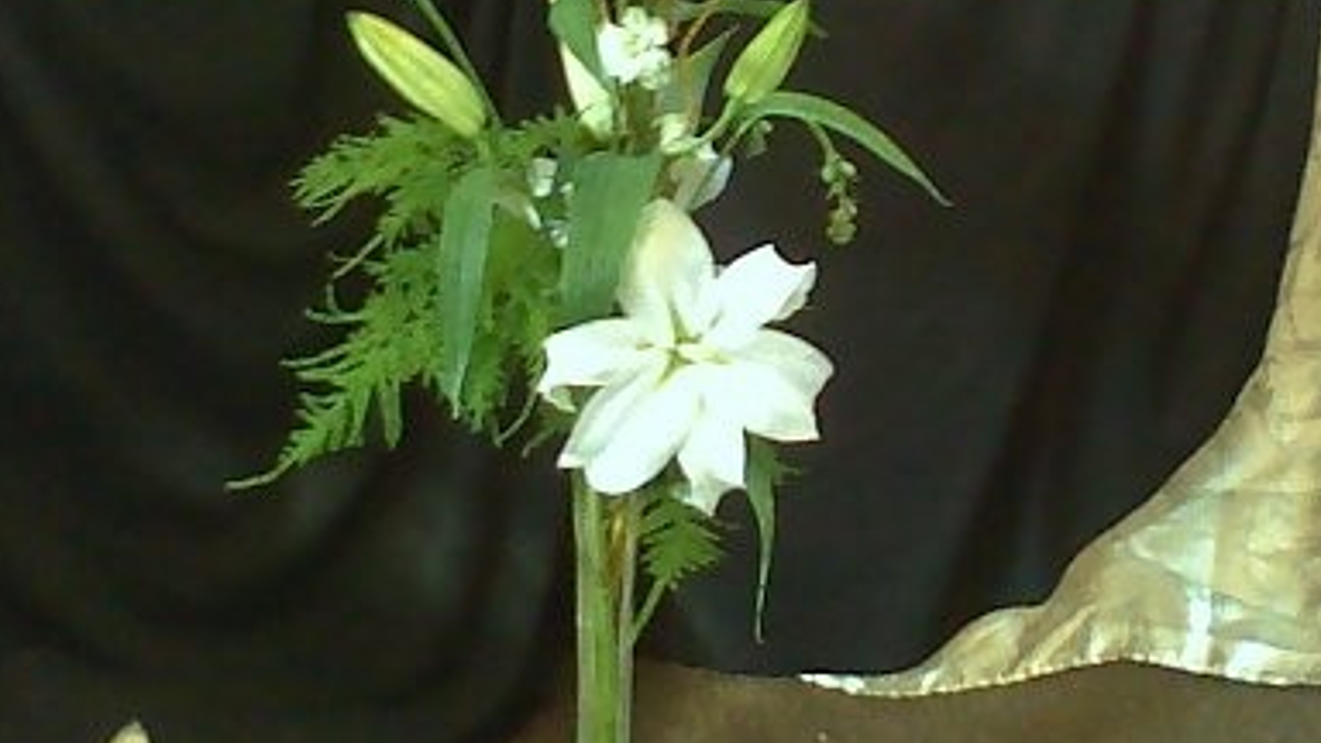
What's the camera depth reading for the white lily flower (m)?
About 2.01 m.
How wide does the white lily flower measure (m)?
About 0.16 m.
